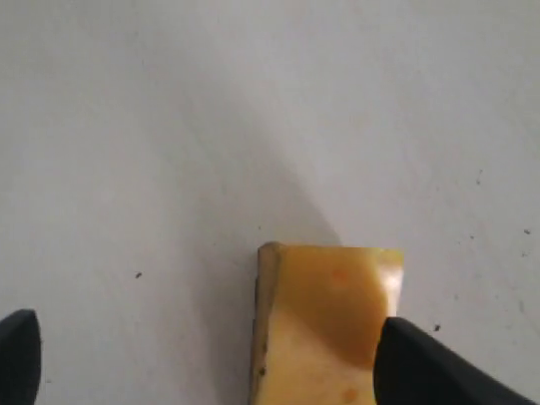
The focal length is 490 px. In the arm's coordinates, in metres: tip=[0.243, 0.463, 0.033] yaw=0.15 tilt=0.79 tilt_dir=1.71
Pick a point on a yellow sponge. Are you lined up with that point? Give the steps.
Yellow sponge: at (326, 359)
Spot straight below the gripper: (213, 369)
Gap right in the picture ≈ 0.028 m
Gap up in the picture ≈ -0.001 m
Picture right, in the arm's axes = (cos(yaw), sin(yaw)) = (cos(0.15), sin(0.15)) = (0.989, 0.149)
Picture up, in the arm's axes = (-sin(yaw), cos(yaw)) = (-0.149, 0.989)
Move = gap right · picture right + gap up · picture up = 0.028 · (0.989, 0.149) + (-0.001) · (-0.149, 0.989) = (0.028, 0.003) m
New position = tip + move = (0.243, 0.463) + (0.028, 0.003) = (0.271, 0.466) m
Distance to move = √(0.028² + 0.003²) = 0.028 m
Lined up (within 0.02 m)? 0.028 ≥ 0.02, so no
